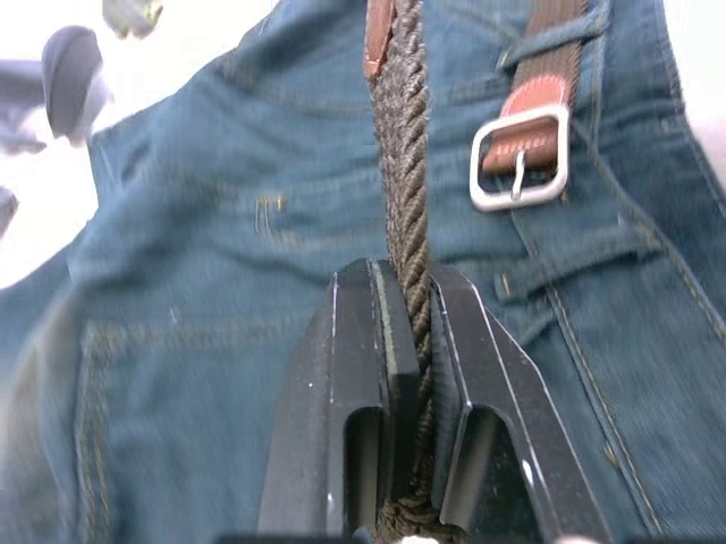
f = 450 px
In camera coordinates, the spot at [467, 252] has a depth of 7.5 in.
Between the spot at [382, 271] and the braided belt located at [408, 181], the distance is 0.6 in.
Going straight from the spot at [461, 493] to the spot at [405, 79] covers 2.7 in.
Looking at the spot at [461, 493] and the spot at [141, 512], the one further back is the spot at [141, 512].
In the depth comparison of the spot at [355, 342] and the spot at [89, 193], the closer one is the spot at [355, 342].
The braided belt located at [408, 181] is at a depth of 2.9 in.
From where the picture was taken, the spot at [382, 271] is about 3.1 in away.
